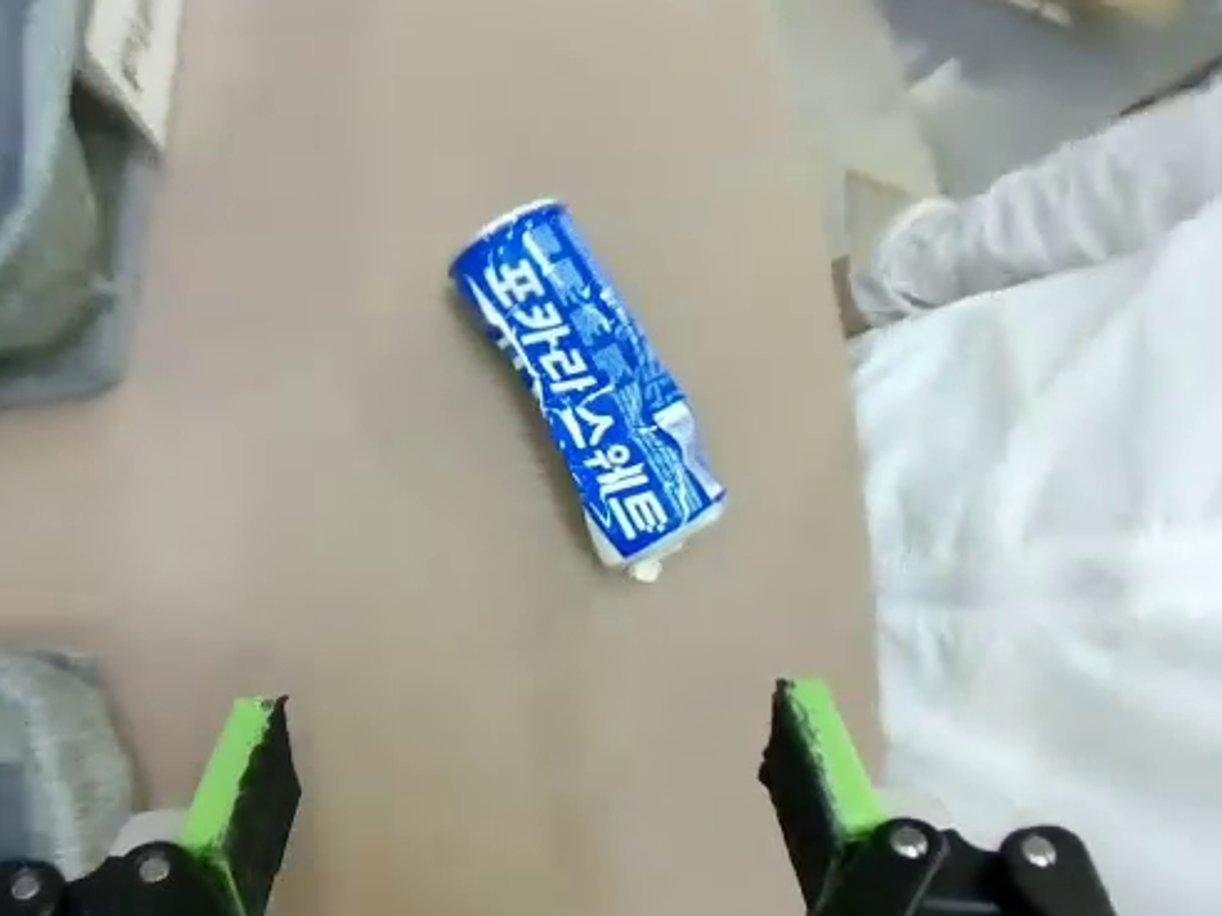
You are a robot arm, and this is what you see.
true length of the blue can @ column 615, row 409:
12.6 centimeters.
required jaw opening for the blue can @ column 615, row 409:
4.4 centimeters.
